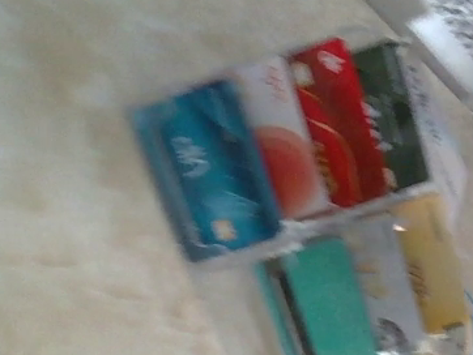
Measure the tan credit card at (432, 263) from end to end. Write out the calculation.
Actual span ≈ 8.5 cm
Edges: (415, 199), (450, 326)
Span in pixels = √((450 - 415)² + (326 - 199)²) = 132 px
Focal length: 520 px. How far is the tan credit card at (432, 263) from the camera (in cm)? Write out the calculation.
Depth = focal length × actual span / span in pixels = 520 × 8.5 / 132 = 33.5 cm
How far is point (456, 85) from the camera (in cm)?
71.6
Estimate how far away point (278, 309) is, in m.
0.303
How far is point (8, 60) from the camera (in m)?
0.225
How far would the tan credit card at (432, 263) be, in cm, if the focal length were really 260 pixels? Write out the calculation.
Depth = focal length × actual span / span in pixels = 260 × 8.5 / 132 = 16.7 cm
